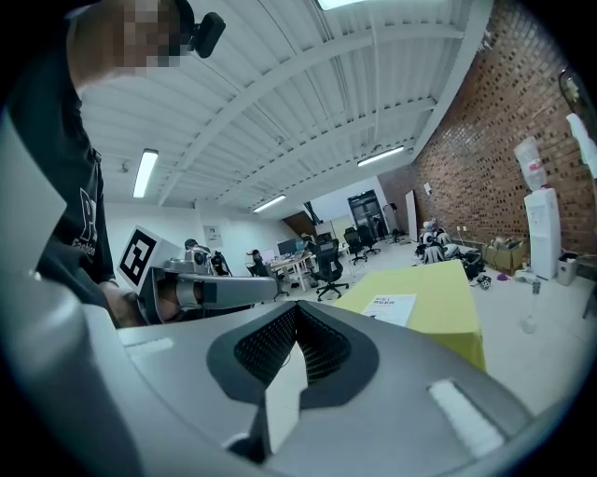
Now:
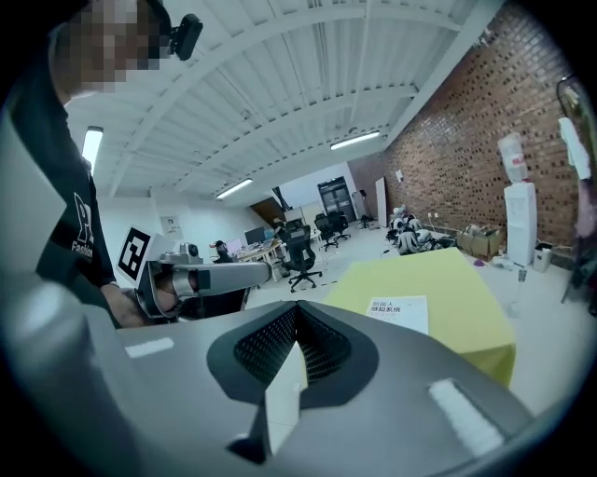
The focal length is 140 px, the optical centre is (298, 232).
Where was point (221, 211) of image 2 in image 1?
[257, 222]
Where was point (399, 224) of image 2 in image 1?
[429, 239]
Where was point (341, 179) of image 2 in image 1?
[372, 192]
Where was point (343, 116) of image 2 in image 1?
[367, 135]
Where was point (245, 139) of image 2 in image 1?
[280, 160]
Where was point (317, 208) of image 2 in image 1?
[347, 222]
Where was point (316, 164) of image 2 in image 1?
[345, 180]
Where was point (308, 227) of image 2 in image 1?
[336, 241]
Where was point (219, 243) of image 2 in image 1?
[255, 252]
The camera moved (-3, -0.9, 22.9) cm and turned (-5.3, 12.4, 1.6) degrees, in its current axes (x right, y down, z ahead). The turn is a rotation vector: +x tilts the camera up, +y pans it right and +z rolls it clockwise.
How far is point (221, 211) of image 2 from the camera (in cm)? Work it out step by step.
Same point in image 1: (257, 222)
Lens distortion: too large to triangulate
Depth ≈ 437.1 cm
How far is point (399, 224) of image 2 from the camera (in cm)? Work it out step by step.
Same point in image 1: (429, 239)
Lens distortion: too large to triangulate
Depth ≈ 333.0 cm
